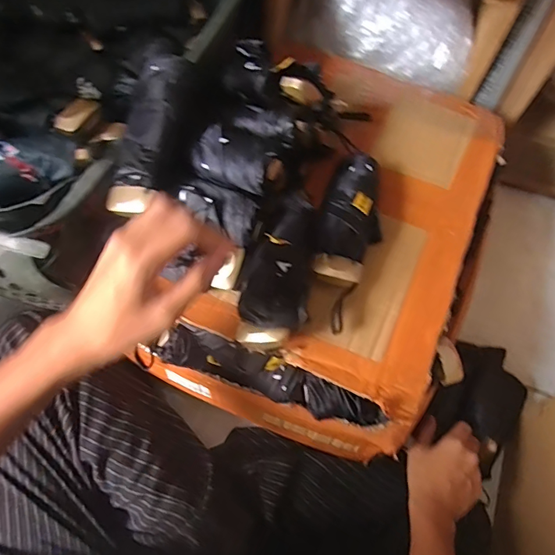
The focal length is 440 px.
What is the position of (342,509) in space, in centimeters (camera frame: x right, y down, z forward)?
(7.3, 25.9, 49.0)

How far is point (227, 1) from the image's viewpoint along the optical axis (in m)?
0.56

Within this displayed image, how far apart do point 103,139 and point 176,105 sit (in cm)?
11.3

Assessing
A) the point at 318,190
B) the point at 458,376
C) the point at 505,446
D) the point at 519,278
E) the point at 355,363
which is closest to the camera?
the point at 355,363

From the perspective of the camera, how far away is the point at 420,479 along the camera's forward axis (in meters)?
0.50

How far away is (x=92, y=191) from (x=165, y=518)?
36.6 cm

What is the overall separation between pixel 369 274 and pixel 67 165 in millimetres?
327

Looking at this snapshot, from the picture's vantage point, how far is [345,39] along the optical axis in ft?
2.48

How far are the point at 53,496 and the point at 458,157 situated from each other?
640 mm

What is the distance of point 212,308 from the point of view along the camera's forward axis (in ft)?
1.53

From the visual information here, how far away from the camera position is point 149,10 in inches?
25.65

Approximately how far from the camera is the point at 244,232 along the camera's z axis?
0.43 m

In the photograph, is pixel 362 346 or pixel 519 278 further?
pixel 519 278

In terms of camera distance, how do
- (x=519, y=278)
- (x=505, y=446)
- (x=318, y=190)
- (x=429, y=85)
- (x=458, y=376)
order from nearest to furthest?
(x=458, y=376), (x=318, y=190), (x=505, y=446), (x=429, y=85), (x=519, y=278)

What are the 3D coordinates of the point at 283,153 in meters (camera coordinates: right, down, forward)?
(0.006, -0.135, 0.478)

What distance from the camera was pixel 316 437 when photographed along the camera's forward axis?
1.715 ft

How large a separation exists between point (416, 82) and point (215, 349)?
1.912 ft

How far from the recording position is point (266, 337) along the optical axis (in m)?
0.41

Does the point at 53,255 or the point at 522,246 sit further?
the point at 522,246

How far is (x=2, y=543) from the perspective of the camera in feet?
1.49

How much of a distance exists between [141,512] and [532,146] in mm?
911

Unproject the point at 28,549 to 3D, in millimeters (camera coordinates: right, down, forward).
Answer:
(-260, 284, 458)

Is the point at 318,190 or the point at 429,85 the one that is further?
the point at 429,85
